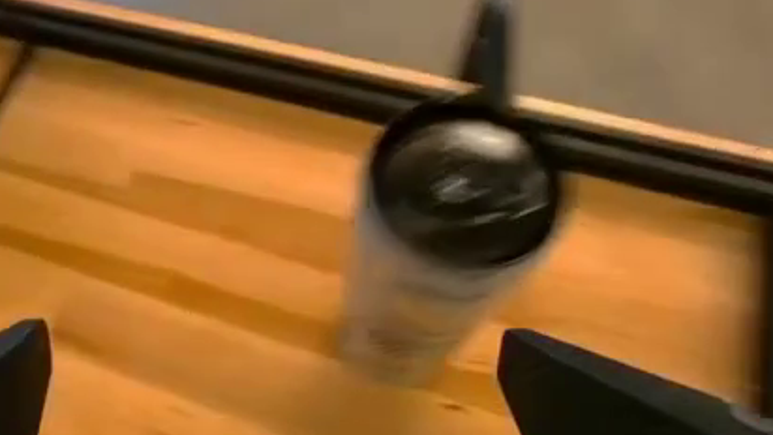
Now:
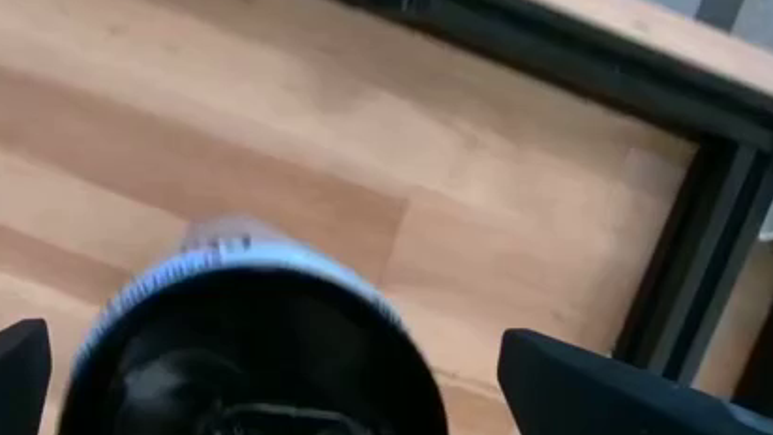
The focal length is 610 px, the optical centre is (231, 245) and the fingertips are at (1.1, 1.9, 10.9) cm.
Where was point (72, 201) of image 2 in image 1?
[281, 274]
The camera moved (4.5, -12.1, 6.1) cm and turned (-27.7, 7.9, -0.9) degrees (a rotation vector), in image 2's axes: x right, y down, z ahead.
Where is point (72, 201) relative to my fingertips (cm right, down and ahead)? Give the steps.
Match in image 1: (281, 274)
Lens distortion: small
Corrected for the turn = (281, 274) rotated by (27.7, -7.9, 0.9) degrees = (198, -39)
Shift in y = -39 − 201 = -240 px
Pixels from centre = -39 − 245 = -284 px
Depth = (focal length × move down − pixels from centre × move ahead) / shift = (610 × (-12.1) − (-284) × 6.1) / (-240) = (-7381 − (-1732.4)) / (-240) = -5648.6 / (-240) = 23.5 cm
Right of the camera = (x − centre x) × depth / focal length = (72 − 231) × 23.5 / 610 = -6.1 cm
Down from the camera = (y − centre y) × depth / focal length = (201 − 245) × 23.5 / 610 = -1.7 cm
Offset = (right, down, depth) − fingertips = (-6.1, -1.7, 23.5) − (1.1, 1.9, 10.9) = (-7.2, -3.6, 12.6) cm
Between the fingers? no
